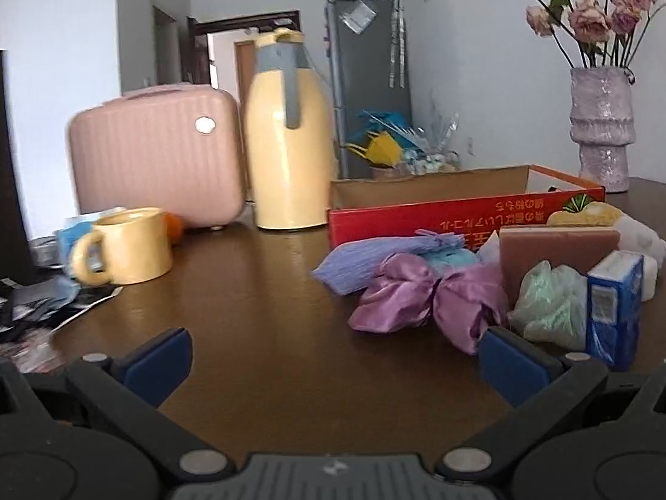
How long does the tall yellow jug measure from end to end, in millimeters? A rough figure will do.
312 mm
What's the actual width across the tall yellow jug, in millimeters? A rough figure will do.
138 mm
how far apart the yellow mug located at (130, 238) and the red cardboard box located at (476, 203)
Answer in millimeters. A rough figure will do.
399 mm
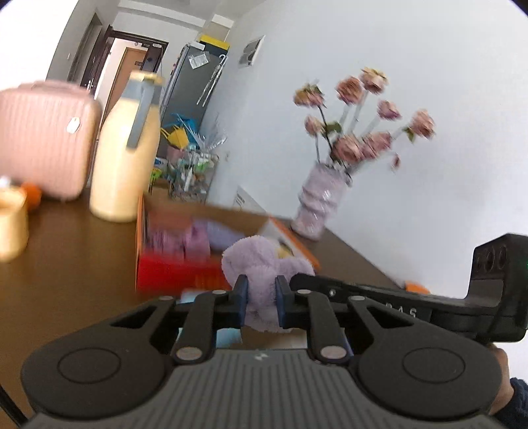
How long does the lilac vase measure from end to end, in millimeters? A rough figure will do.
240 mm
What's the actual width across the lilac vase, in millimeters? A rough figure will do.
128 mm
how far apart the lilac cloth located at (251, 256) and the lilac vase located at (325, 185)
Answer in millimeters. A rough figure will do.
633 mm
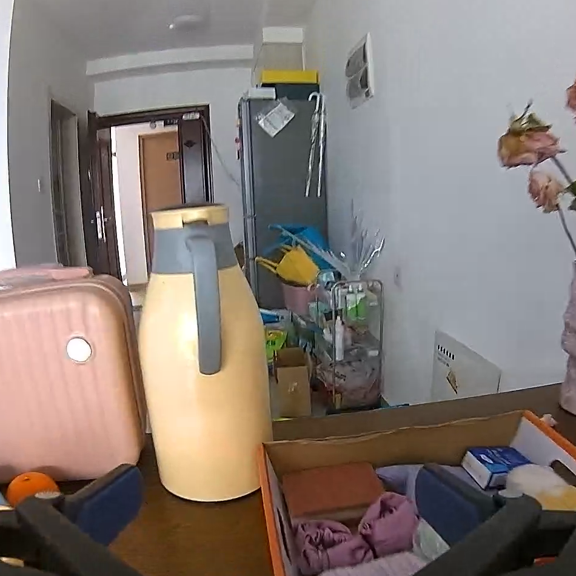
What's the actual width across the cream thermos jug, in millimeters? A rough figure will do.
130 mm
